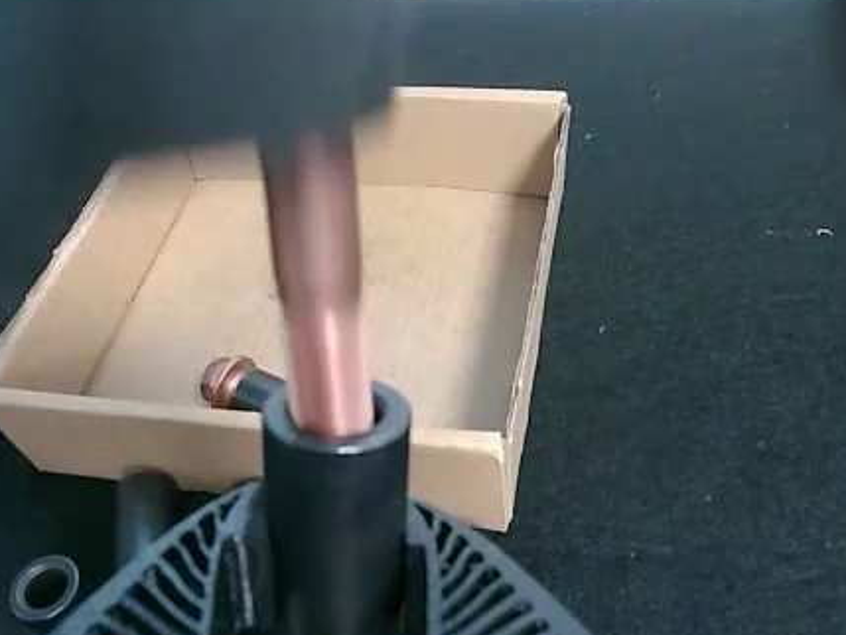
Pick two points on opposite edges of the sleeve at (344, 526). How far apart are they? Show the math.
Real size ≈ 1.8 cm
Edges: (266, 525), (402, 528)
Size in the image = √((402 − 266)² + (528 − 525)²) = 136 px
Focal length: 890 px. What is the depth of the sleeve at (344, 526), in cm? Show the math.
Distance from the camera = focal length × real size ÷ size in the image = 890 × 1.8 ÷ 136 = 11.8 cm
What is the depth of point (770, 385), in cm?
26.8
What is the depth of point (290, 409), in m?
0.112
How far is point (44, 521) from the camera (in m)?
0.287
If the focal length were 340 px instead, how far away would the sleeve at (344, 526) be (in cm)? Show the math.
Distance from the camera = focal length × real size ÷ size in the image = 340 × 1.8 ÷ 136 = 4.5 cm
